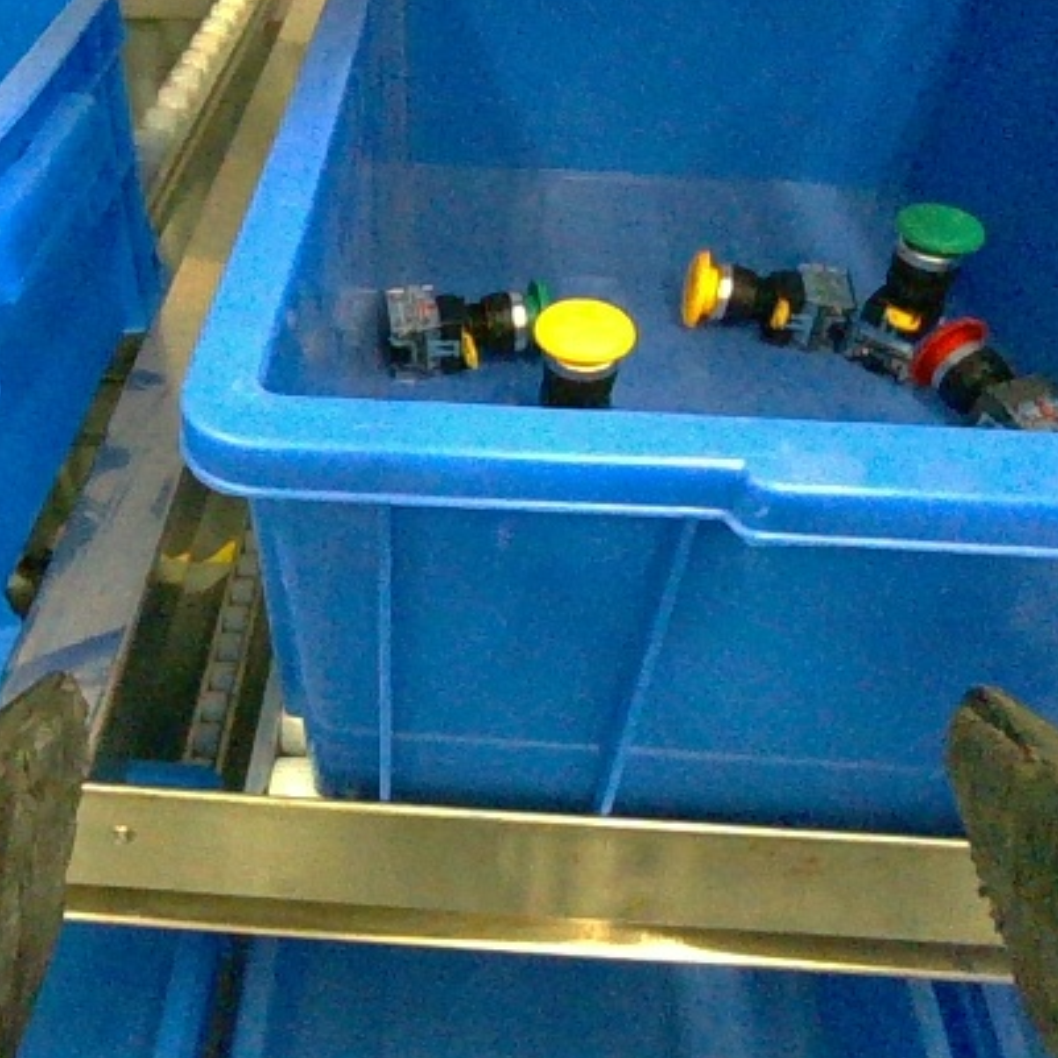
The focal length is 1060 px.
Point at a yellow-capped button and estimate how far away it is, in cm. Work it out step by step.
Pixel: (579, 331)
Edge pixels: (534, 333), (634, 333)
Apparent size = 634 - 534 = 100 px
Physical size ≈ 4.0 cm
Distance = focal length · physical size / apparent size = 1060 · 4.0 / 100 = 42.4 cm
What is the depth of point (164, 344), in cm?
45.0
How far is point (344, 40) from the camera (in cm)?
39.0
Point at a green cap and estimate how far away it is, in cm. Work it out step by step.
Pixel: (935, 228)
Edge pixels: (898, 230), (982, 230)
Apparent size = 982 - 898 = 84 px
Physical size ≈ 4.0 cm
Distance = focal length · physical size / apparent size = 1060 · 4.0 / 84 = 50.5 cm
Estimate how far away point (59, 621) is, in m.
0.339
